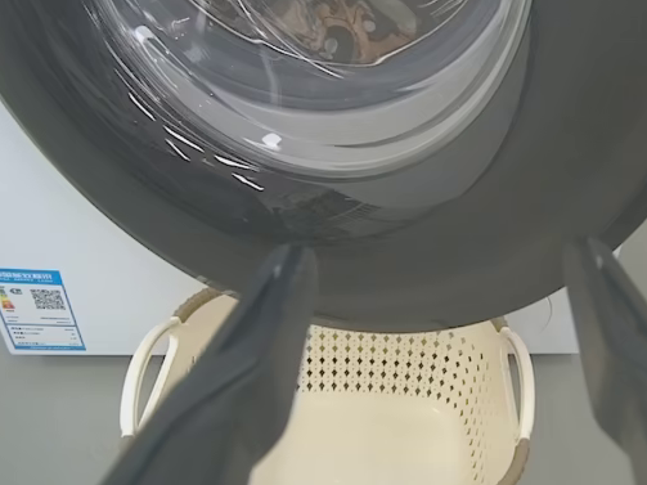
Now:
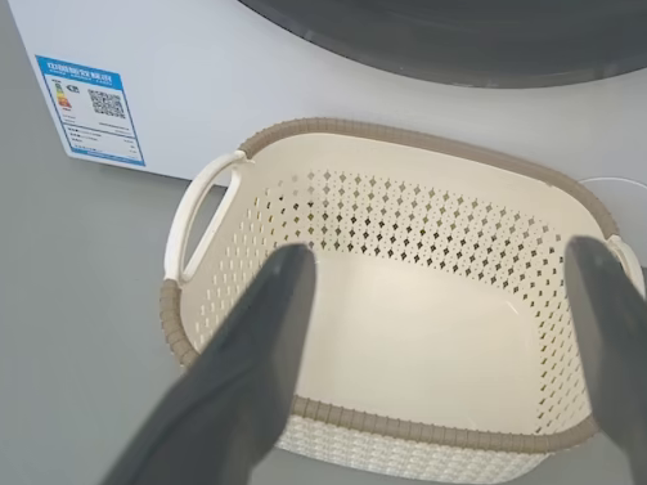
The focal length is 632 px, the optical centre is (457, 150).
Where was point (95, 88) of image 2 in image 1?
[37, 287]
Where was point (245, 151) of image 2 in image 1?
[179, 316]
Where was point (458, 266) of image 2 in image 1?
[384, 385]
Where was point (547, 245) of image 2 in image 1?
[456, 348]
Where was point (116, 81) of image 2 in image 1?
[56, 278]
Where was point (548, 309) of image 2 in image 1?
[466, 409]
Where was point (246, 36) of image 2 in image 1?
hidden
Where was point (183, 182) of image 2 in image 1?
[124, 357]
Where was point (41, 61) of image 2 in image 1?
out of view
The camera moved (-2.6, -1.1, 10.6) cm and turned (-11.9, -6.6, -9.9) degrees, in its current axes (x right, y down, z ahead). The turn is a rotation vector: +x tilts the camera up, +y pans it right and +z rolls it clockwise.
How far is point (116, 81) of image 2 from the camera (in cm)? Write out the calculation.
Same point in image 1: (56, 278)
Lens distortion: small
Corrected for the turn = (56, 278) rotated by (11.9, 6.6, 9.9) degrees = (151, 82)
Disparity in x = 151 − 116 = 35 px
Pixels from centre = 151 − 457 = -306 px
Depth = (focal length × move right − pixels from centre × move ahead) ÷ disparity = (632 × (-2.6) − (-306) × 10.6) ÷ 35 = (-1643.2 − (-3243.6)) ÷ 35 = 1600.4 ÷ 35 = 45.7 cm
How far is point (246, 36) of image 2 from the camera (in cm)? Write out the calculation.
Same point in image 1: hidden, so can't triangulate
Depth by eye ≈ 42.2 cm
